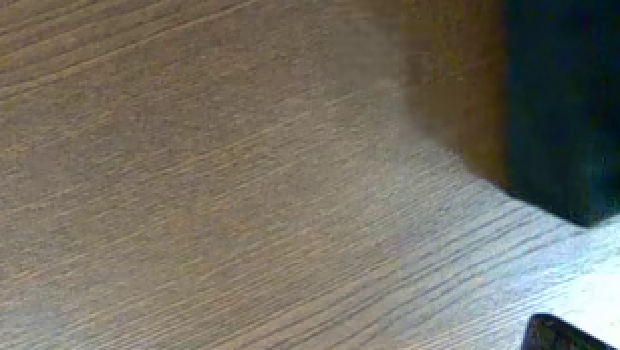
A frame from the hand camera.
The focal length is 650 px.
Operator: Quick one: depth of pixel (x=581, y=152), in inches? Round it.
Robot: 11 inches
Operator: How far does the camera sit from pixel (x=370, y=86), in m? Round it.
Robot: 0.28 meters
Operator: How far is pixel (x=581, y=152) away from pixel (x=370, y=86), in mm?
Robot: 91 millimeters
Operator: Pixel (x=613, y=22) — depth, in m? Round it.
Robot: 0.28 meters
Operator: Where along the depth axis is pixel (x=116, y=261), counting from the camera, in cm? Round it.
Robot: 28 centimeters
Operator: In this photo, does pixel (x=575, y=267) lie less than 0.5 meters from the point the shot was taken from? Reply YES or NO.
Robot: YES
